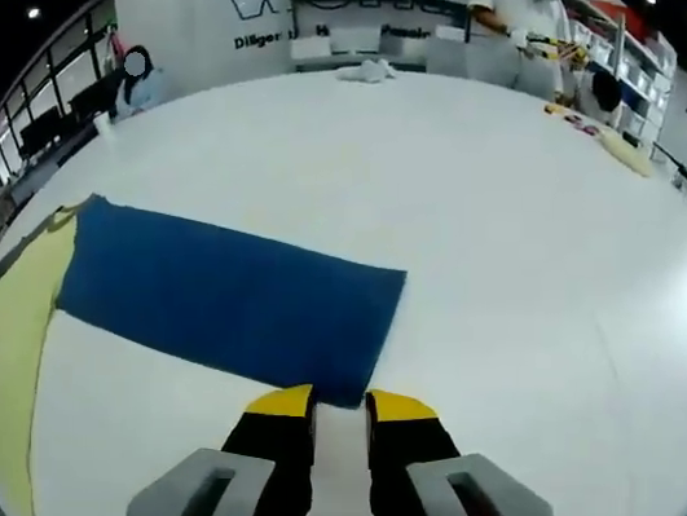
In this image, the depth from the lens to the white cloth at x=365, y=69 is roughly 57.3 centimetres.
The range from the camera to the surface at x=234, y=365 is 13.4 centimetres.
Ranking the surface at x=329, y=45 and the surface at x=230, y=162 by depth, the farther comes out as the surface at x=329, y=45.
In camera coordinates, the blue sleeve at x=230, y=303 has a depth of 16.3 centimetres.
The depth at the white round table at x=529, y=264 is 17.7 centimetres.
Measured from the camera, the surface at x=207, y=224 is 21.8 centimetres away.
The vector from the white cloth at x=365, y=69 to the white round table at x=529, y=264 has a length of 62.9 centimetres.
